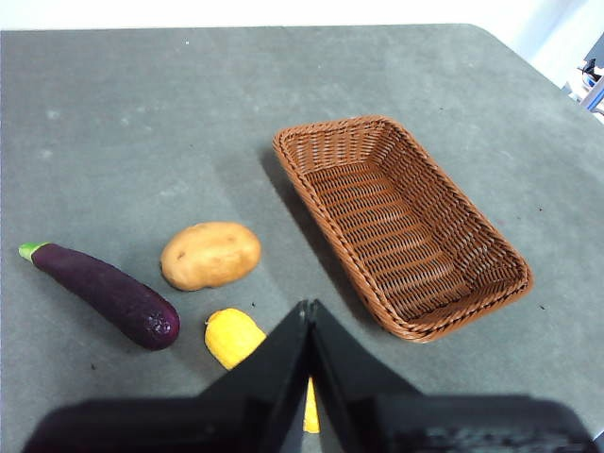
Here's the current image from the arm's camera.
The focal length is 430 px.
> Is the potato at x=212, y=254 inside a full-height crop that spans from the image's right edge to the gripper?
no
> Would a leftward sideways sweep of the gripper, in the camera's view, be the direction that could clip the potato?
yes
